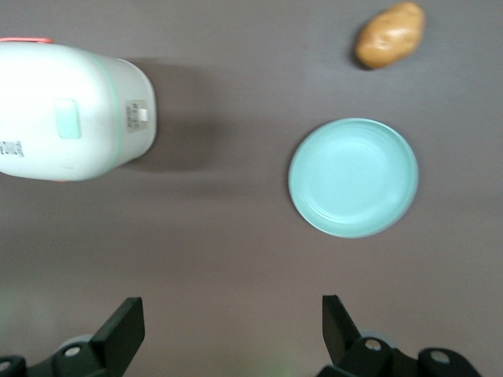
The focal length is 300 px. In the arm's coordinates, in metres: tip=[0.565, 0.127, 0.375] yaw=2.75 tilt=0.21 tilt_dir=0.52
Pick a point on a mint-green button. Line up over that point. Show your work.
Mint-green button: at (65, 107)
Where the gripper would land: (279, 155)
Offset right in the picture ~ -0.228 m
Offset up in the picture ~ 0.089 m
Picture right, in the arm's axes = (cos(yaw), sin(yaw)) = (cos(2.75), sin(2.75)) = (-0.924, 0.382)
Picture up, in the arm's axes = (-sin(yaw), cos(yaw)) = (-0.382, -0.924)
Move = offset right * picture right + offset up * picture up = -0.228 * (-0.924, 0.382) + 0.089 * (-0.382, -0.924) = (0.177, -0.169) m
Target = tip + move = (0.565, 0.127) + (0.177, -0.169) = (0.742, -0.042) m
Distance to move = sqrt(0.177**2 + (-0.169)**2) = 0.245 m
Lined up already (within 0.02 m)? 0.245 >= 0.02, so no
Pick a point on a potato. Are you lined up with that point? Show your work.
Potato: at (391, 35)
Where the gripper would land: (279, 155)
Offset right in the picture ~ 0.150 m
Offset up in the picture ~ 0.170 m
Picture right, in the arm's axes = (cos(yaw), sin(yaw)) = (cos(2.75), sin(2.75)) = (-0.924, 0.382)
Picture up, in the arm's axes = (-sin(yaw), cos(yaw)) = (-0.382, -0.924)
Move = offset right * picture right + offset up * picture up = 0.150 * (-0.924, 0.382) + 0.170 * (-0.382, -0.924) = (-0.204, -0.100) m
Target = tip + move = (0.565, 0.127) + (-0.204, -0.100) = (0.361, 0.027) m
Distance to move = sqrt((-0.204)**2 + (-0.100)**2) = 0.227 m
Lined up (within 0.02 m)? 0.227 >= 0.02, so no
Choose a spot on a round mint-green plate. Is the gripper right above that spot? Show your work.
Round mint-green plate: at (354, 174)
Where the gripper would land: (279, 155)
Offset right in the picture ~ 0.123 m
Offset up in the picture ~ -0.030 m
Picture right, in the arm's axes = (cos(yaw), sin(yaw)) = (cos(2.75), sin(2.75)) = (-0.924, 0.382)
Picture up, in the arm's axes = (-sin(yaw), cos(yaw)) = (-0.382, -0.924)
Move = offset right * picture right + offset up * picture up = 0.123 * (-0.924, 0.382) + (-0.030) * (-0.382, -0.924) = (-0.102, 0.075) m
Target = tip + move = (0.565, 0.127) + (-0.102, 0.075) = (0.463, 0.202) m
Distance to move = sqrt((-0.102)**2 + 0.075**2) = 0.127 m
Lined up (within 0.02 m)? 0.127 >= 0.02, so no
